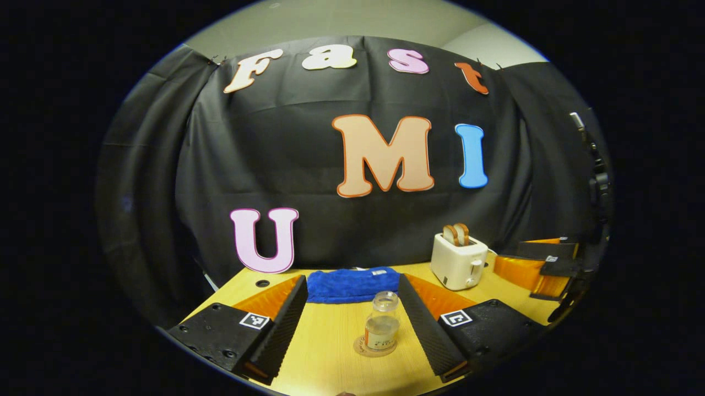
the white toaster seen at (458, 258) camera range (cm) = 40.0
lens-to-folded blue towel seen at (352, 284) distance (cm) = 49.0
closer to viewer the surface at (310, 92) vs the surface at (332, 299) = surface at (332, 299)
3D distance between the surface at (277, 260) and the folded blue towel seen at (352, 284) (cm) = 30.1
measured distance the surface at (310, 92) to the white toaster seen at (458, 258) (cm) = 77.2
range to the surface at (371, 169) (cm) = 55.6
